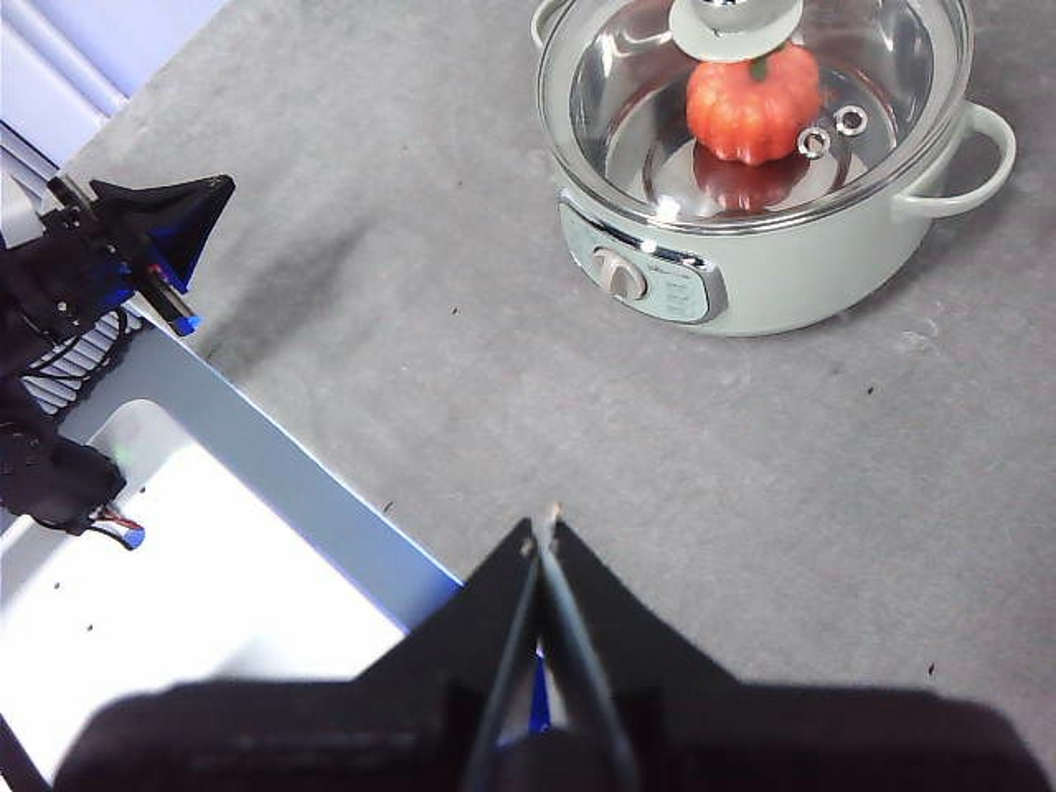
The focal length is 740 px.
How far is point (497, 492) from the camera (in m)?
0.511
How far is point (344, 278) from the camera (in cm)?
62.0
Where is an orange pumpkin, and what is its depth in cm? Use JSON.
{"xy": [749, 108], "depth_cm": 46.0}
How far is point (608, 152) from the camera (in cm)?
53.1
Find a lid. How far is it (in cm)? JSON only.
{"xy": [888, 61], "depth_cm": 46.8}
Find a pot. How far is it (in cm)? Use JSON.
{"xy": [710, 246], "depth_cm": 40.1}
